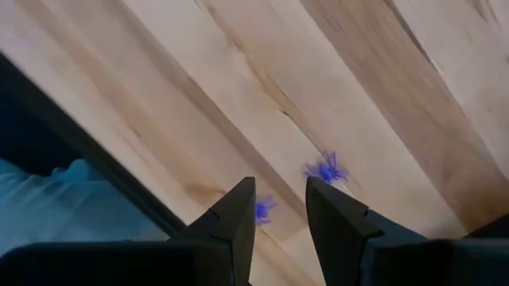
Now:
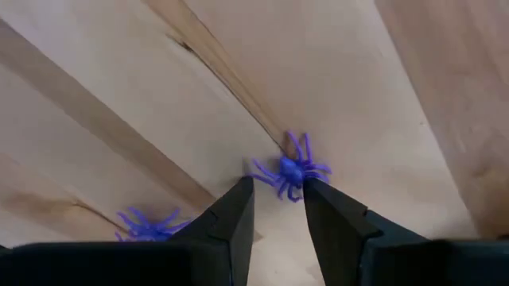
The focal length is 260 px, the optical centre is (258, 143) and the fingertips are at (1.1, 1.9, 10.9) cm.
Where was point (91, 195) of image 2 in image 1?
[229, 186]
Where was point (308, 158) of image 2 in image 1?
[334, 166]
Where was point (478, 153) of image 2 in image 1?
[442, 166]
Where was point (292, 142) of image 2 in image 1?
[327, 155]
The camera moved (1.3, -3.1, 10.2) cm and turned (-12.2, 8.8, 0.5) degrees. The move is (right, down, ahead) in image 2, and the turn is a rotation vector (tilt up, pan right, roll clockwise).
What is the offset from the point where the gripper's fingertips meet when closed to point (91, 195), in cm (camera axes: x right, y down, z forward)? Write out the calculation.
In image 1: (229, 186)
Lens distortion: small
With the camera's turn undone = (229, 186) rotated by (12.2, -8.8, -0.5) degrees = (188, 131)
Disparity in x = 188 - 91 = 97 px
Pixels from centre = 188 - 258 = -70 px
Depth = (focal length * move right - pixels from centre * move ahead) / disparity = (260 * 1.3 - (-70) * 10.2) / 97 = (338 - (-714)) / 97 = 1052 / 97 = 10.8 cm
Right of the camera = (x - centre x) * depth / focal length = (91 - 258) * 10.8 / 260 = -6.9 cm
Down from the camera = (y - centre y) * depth / focal length = (195 - 143) * 10.8 / 260 = 2.2 cm
Offset = (right, down, depth) - fingertips = (-6.9, 2.2, 10.8) - (1.1, 1.9, 10.9) = (-8.0, 0.3, -0.1) cm
Would the fingertips close on that exact spot? no
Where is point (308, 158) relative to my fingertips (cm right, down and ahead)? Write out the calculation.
In image 1: (334, 166)
Lens distortion: small
With the camera's turn undone = (334, 166) rotated by (12.2, -8.8, -0.5) degrees = (292, 110)
Disparity in y = 110 - 158 = -48 px
Pixels from centre = 110 - 143 = -33 px
Depth = (focal length * move down - pixels from centre * move ahead) / disparity = (260 * (-3.1) - (-33) * 10.2) / (-48) = (-806 - (-336.6)) / (-48) = -469.4 / (-48) = 9.8 cm
Right of the camera = (x - centre x) * depth / focal length = (308 - 258) * 9.8 / 260 = 1.9 cm
Down from the camera = (y - centre y) * depth / focal length = (158 - 143) * 9.8 / 260 = 0.6 cm
Offset = (right, down, depth) - fingertips = (1.9, 0.6, 9.8) - (1.1, 1.9, 10.9) = (0.8, -1.3, -1.1) cm
Would the fingertips close on that exact spot? maybe
